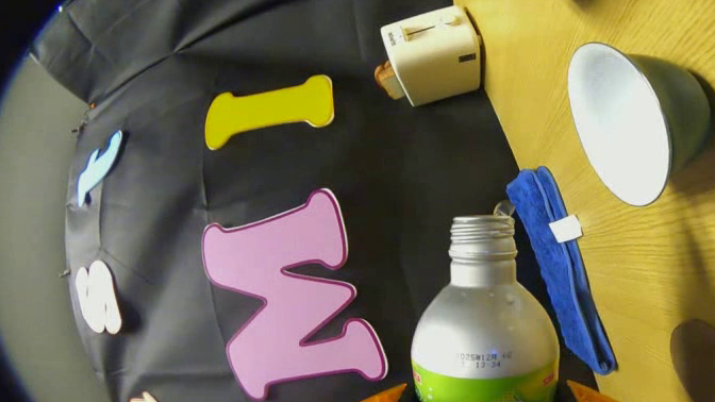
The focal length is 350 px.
Report the depth value at the point at column 431, row 243.

around 566 millimeters

Estimate, in the real 3D scene, the distance from the point at column 431, row 243 to the point at column 580, row 191.

around 296 millimeters

Which of these is closer to the viewer: the point at column 351, row 186 or the point at column 580, row 191?

the point at column 580, row 191

distance from camera to the point at column 278, row 199?

around 654 millimeters

Between the point at column 444, row 141 and the point at column 620, row 229, which is further from where the shot was taken?

the point at column 444, row 141

Checking: how far is the point at column 574, row 394 from my camera right now?

around 92 millimeters

